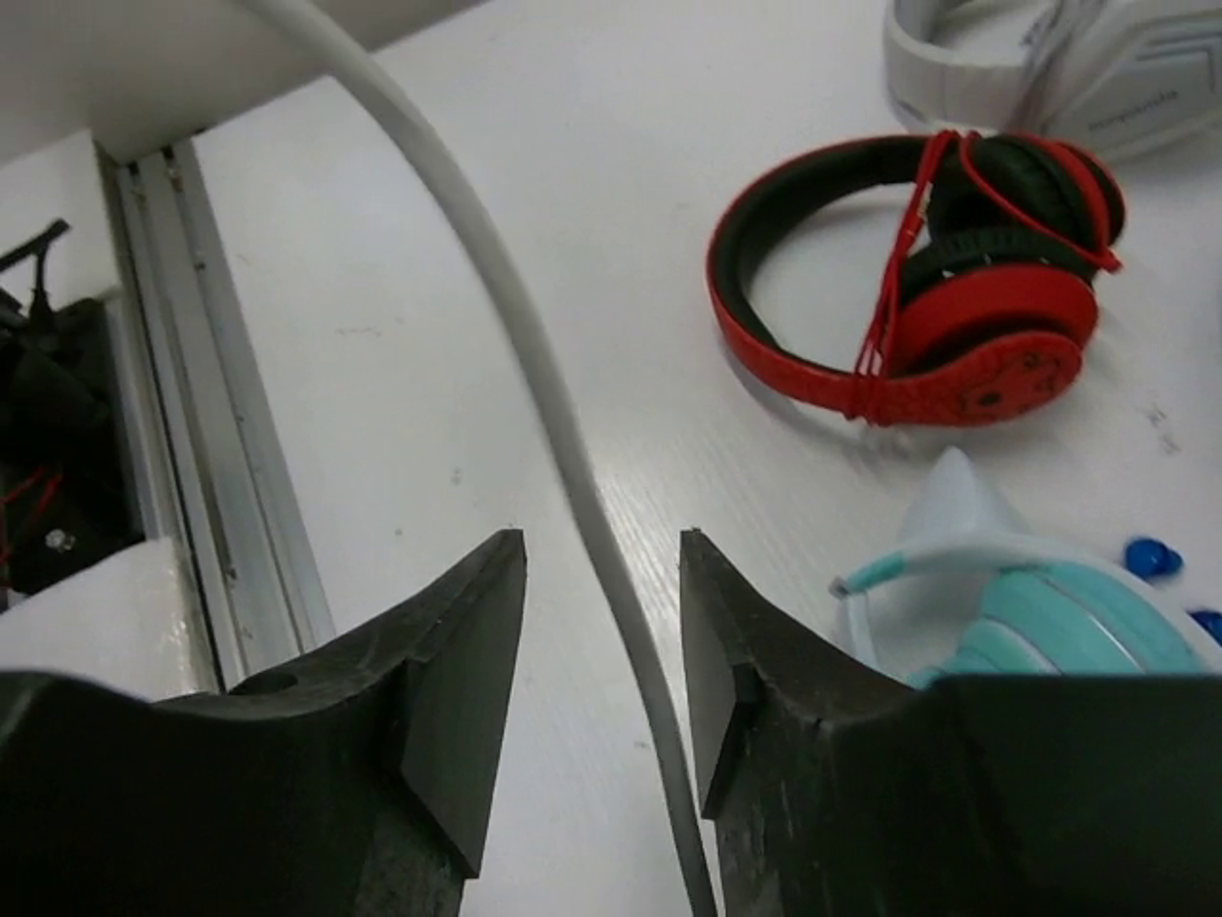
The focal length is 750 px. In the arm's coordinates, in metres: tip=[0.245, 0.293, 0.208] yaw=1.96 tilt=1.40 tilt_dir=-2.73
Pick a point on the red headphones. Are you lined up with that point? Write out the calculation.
Red headphones: at (982, 325)
Where the gripper would land if it went straight down: (688, 729)
Offset right in the picture ~ 0.130 m
Offset up in the picture ~ 0.135 m
Picture right, in the arm's axes = (cos(yaw), sin(yaw)) = (cos(1.96), sin(1.96)) = (-0.379, 0.925)
Picture up, in the arm's axes = (-sin(yaw), cos(yaw)) = (-0.925, -0.379)
Move = offset right * picture right + offset up * picture up = 0.130 * (-0.379, 0.925) + 0.135 * (-0.925, -0.379) = (-0.174, 0.069) m
Goal = tip + move = (0.245, 0.293) + (-0.174, 0.069) = (0.071, 0.362) m
Length of the move = sqrt((-0.174)**2 + 0.069**2) = 0.187 m
Lined up (within 0.02 m)? 0.187 >= 0.02, so no
